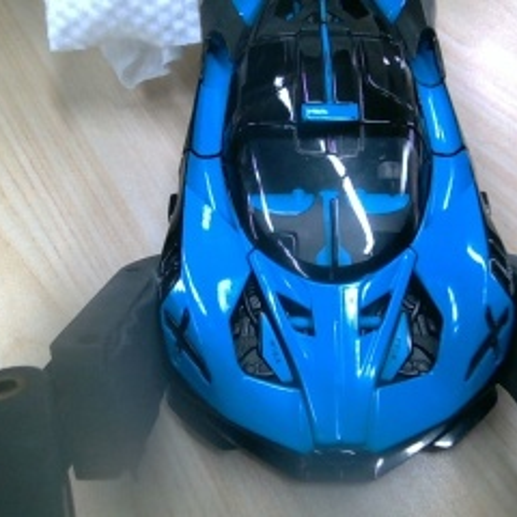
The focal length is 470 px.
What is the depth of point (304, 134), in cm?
8.6
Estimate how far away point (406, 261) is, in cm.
7.9
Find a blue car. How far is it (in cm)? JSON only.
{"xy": [337, 283], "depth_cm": 7.8}
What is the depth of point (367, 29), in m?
0.099
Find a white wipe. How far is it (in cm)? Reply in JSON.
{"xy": [141, 29], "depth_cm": 12.6}
